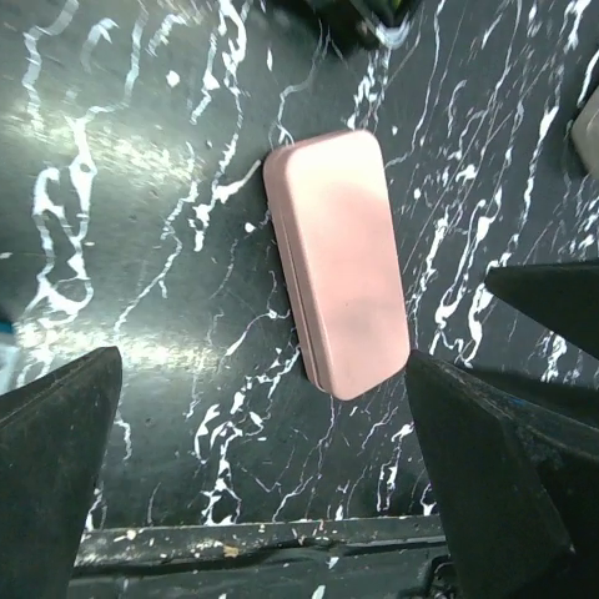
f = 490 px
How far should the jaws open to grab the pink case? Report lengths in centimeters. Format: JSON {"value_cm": 7.4}
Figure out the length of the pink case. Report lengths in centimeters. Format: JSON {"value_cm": 16.3}
